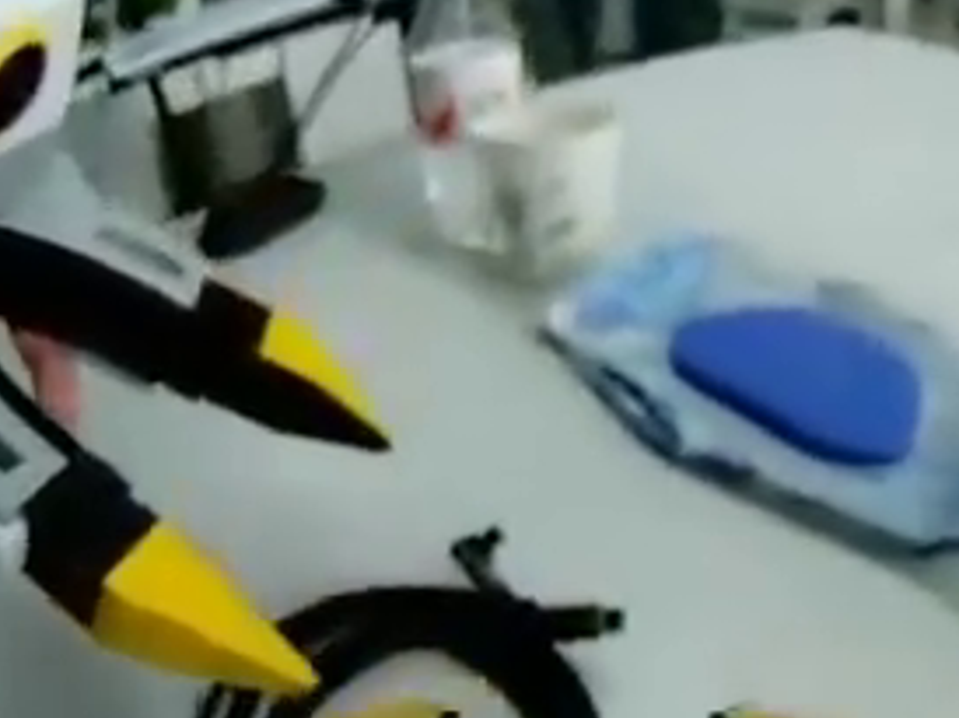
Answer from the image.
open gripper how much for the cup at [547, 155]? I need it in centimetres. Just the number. 6.2
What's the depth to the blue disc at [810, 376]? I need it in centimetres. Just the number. 27.7
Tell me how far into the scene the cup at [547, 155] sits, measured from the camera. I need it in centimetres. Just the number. 32.4
